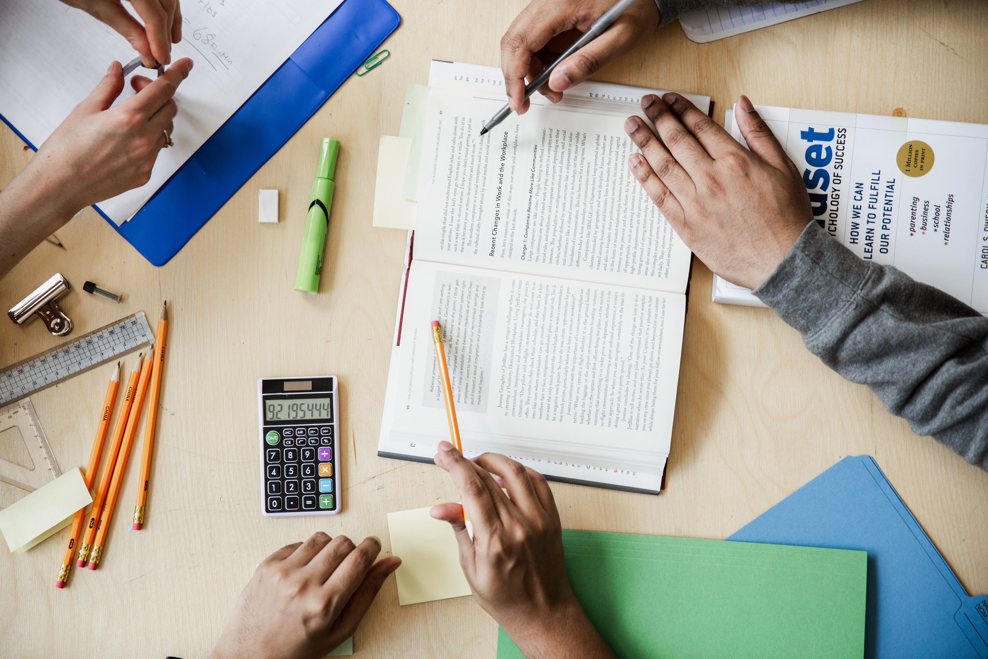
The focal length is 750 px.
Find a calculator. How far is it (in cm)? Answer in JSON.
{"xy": [298, 446], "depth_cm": 61.3}
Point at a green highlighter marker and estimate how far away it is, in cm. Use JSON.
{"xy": [317, 220], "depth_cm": 60.7}
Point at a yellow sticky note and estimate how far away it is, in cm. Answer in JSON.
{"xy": [392, 185], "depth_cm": 62.0}
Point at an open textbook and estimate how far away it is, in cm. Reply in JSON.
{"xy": [538, 290], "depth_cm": 61.5}
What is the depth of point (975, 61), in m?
0.625
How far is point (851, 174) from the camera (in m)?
0.616
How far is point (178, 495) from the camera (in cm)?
61.3
